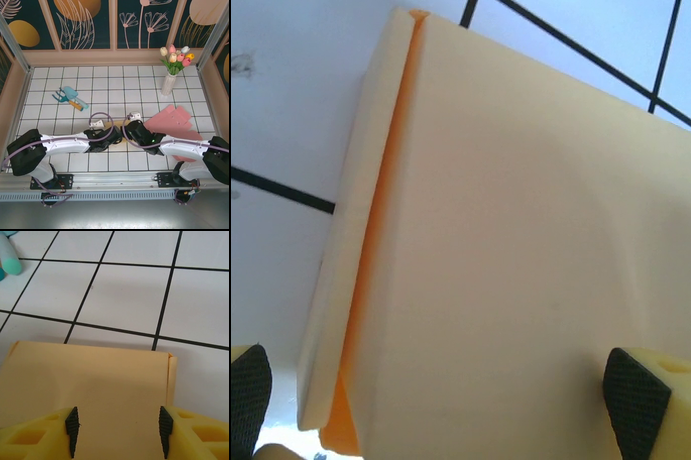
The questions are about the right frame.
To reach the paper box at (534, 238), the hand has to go right.
